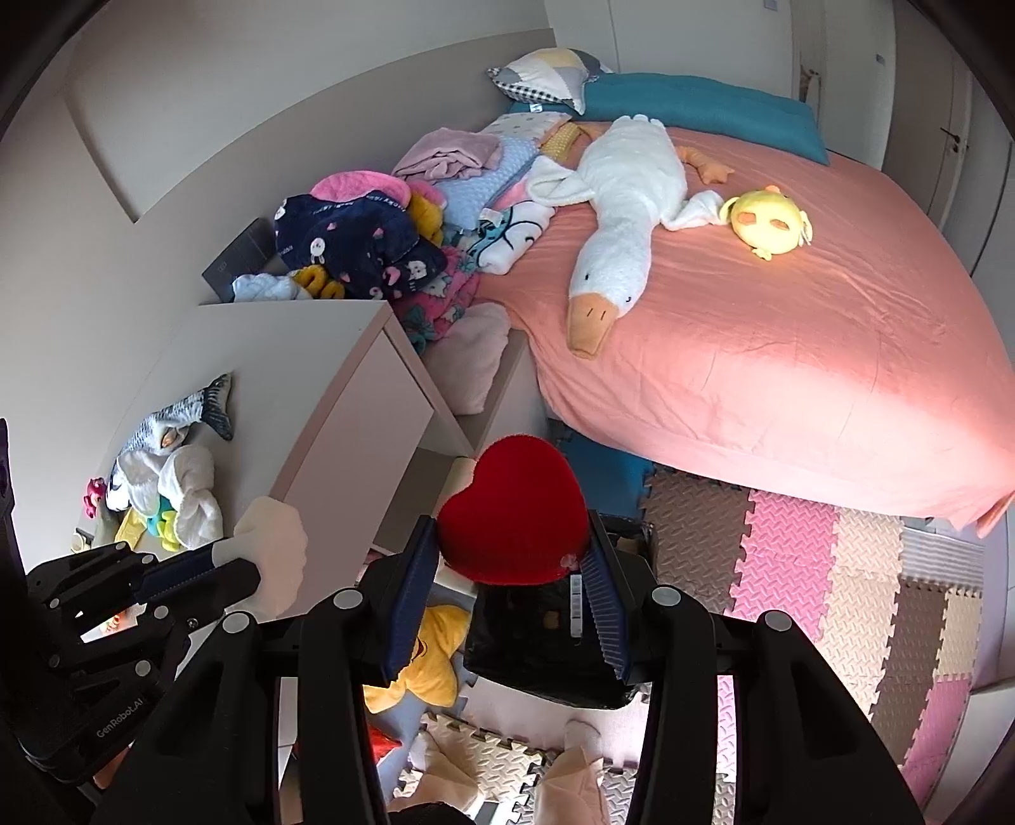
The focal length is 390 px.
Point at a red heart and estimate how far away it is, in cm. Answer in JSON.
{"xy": [514, 508], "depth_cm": 10.7}
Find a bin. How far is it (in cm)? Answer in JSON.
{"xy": [546, 641], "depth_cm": 77.8}
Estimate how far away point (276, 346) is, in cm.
36.6
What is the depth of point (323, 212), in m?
0.553
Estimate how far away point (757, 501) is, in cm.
85.1
